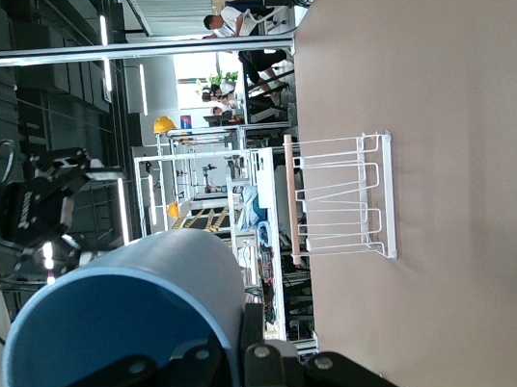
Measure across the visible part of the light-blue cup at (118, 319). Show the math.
True size ≈ 7.8 cm
Edges: (16, 318), (240, 322)
Size in the image = √((240 - 16)² + (322 - 318)²) = 224 px
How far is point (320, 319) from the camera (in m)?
1.374
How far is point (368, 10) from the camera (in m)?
0.707
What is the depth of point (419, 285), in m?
0.614
